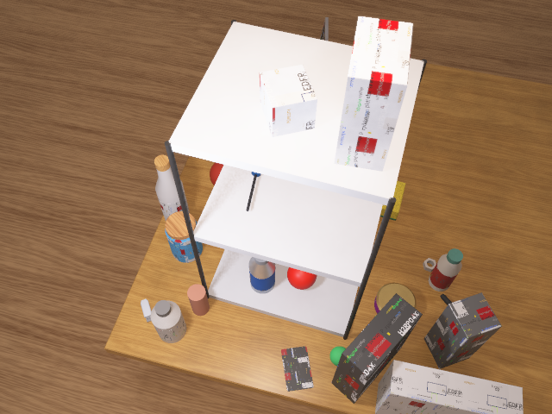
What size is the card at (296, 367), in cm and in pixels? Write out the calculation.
Actual size ~ 8.4 cm
Opposite edges: (294, 347), (300, 389)
Apparent size = sqrt((300 - 294)**2 + (389 - 347)**2) = 42 px
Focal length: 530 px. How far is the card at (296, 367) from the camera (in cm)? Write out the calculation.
Distance = focal length * actual size / apparent size = 530 * 8.4 / 42 = 106.0 cm
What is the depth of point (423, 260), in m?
1.218
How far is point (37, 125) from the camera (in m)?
2.453
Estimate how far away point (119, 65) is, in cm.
267.4
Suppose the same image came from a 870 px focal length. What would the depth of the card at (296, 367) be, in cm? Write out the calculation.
Distance = focal length * actual size / apparent size = 870 * 8.4 / 42 = 174.0 cm
